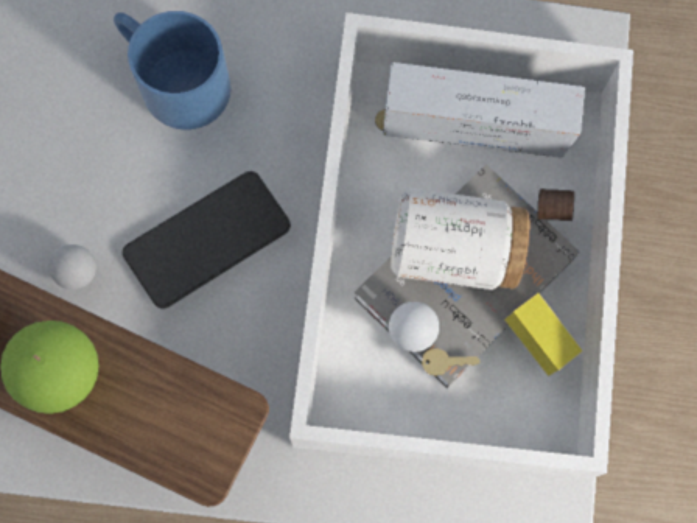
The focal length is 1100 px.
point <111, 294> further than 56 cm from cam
Yes
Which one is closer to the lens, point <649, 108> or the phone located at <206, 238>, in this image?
The phone located at <206, 238>
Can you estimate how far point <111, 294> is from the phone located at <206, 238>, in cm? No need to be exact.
Approximately 10 cm
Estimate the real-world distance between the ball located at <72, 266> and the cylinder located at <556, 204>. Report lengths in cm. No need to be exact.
Approximately 42 cm
